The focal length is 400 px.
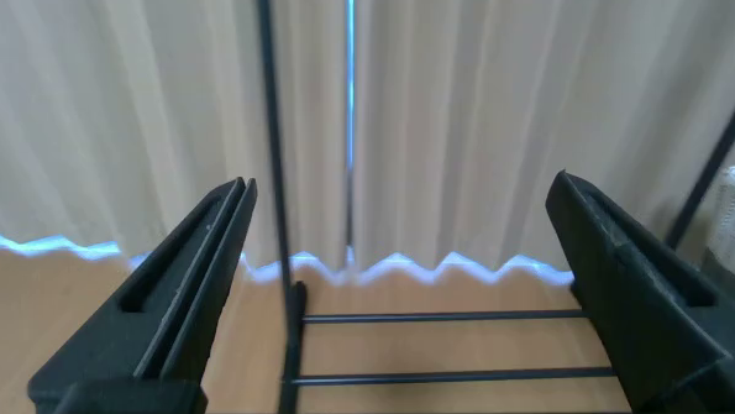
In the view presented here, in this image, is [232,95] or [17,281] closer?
[232,95]

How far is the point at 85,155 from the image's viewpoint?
0.945 meters

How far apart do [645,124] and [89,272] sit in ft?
4.642

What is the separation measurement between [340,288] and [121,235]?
0.605m

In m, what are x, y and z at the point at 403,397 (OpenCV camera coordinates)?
(0.071, 0.387, 0.817)

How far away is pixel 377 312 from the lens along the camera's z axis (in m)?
1.006

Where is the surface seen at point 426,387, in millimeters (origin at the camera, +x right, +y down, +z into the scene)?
(122, 374, 834)

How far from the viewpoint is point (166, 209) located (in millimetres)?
1069

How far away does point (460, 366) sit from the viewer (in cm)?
87.6

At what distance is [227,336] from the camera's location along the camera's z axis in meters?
0.929

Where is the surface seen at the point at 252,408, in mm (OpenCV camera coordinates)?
(-229, 398, 792)

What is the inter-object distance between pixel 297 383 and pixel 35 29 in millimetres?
878

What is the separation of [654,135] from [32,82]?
1.349m

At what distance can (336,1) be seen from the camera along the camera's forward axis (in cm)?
72.1

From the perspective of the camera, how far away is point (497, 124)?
34.55 inches

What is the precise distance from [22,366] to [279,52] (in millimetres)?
863

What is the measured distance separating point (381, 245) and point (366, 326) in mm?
227

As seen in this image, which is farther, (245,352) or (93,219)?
(93,219)

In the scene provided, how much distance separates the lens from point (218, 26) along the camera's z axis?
770 millimetres

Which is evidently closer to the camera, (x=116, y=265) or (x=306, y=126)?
(x=306, y=126)

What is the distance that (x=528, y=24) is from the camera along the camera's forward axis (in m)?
0.756
